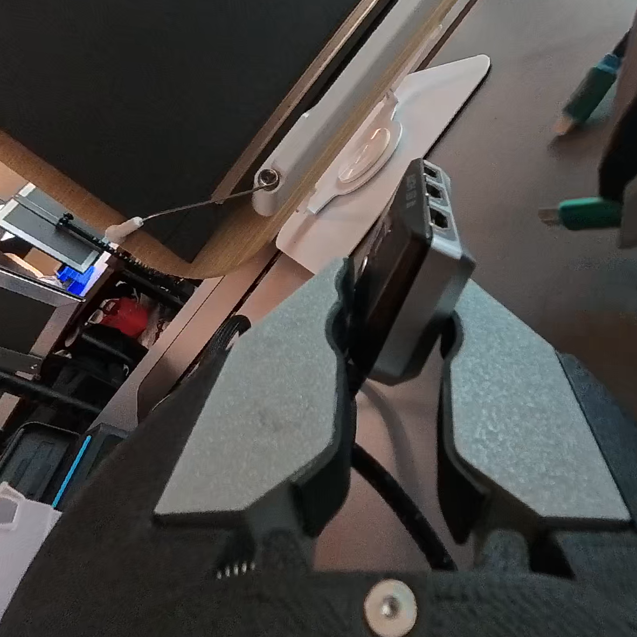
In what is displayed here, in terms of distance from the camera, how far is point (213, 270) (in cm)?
26.3

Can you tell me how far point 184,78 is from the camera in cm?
25.1

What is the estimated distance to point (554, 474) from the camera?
0.064m

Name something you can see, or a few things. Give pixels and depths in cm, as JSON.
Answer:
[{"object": "held plug", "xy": [589, 91], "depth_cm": 19.4}, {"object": "dark HDMI switch", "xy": [415, 254], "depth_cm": 9.3}]

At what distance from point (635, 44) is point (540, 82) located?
16.5 cm

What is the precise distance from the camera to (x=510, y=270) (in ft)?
0.647

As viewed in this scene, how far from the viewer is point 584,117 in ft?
0.659

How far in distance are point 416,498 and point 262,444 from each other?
0.122 metres

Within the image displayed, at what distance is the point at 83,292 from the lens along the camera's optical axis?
2.188 m

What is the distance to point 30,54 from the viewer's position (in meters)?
0.261

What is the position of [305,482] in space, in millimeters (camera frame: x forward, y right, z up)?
(71, -1, -26)

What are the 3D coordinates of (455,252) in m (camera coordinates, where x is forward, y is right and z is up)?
(0.091, 0.031, 0.015)

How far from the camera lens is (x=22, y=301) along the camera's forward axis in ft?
2.218
